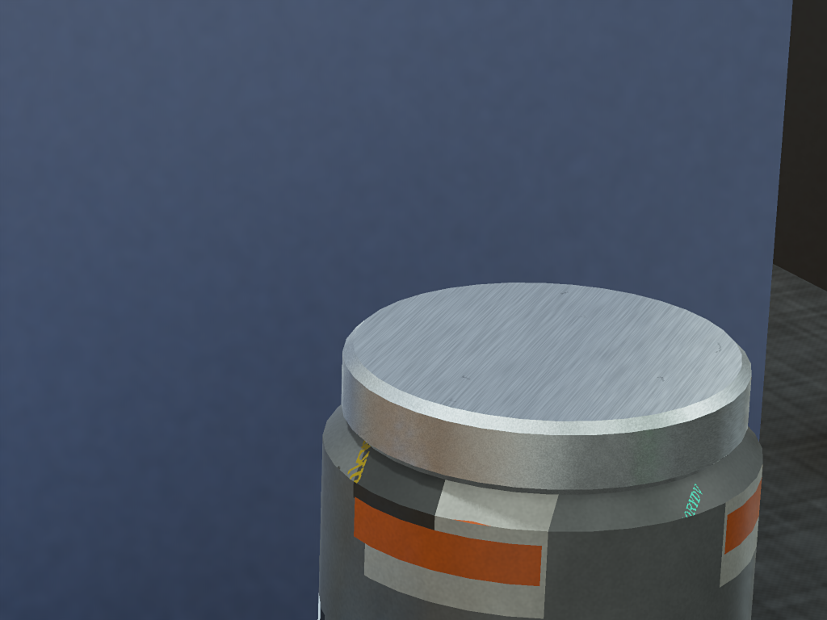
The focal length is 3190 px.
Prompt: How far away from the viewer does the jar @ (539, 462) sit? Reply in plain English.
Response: The camera is 59.5 centimeters from the jar @ (539, 462).

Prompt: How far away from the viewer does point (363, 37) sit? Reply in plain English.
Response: The camera is 75.1 centimeters from point (363, 37).

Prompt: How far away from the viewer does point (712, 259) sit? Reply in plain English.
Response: The camera is 79.6 centimeters from point (712, 259).

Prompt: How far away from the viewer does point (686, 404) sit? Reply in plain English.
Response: The camera is 60.4 centimeters from point (686, 404).

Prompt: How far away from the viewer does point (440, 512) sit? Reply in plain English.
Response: The camera is 60.0 centimeters from point (440, 512).

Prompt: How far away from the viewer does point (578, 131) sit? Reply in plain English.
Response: The camera is 77.4 centimeters from point (578, 131).

